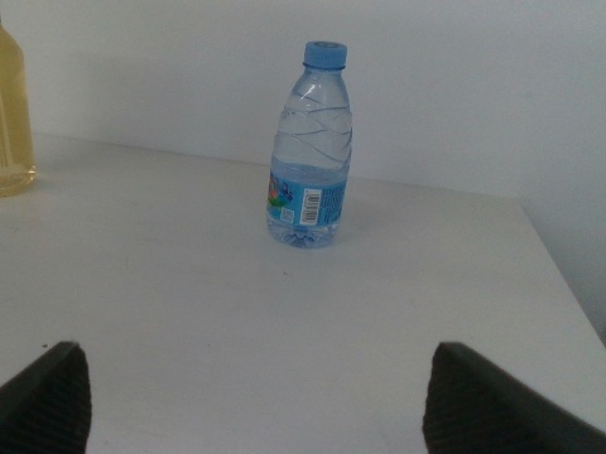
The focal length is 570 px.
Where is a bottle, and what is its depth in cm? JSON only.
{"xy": [314, 130], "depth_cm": 44.7}
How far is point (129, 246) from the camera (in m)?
0.48
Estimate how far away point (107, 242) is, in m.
0.48
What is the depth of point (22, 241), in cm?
47.2
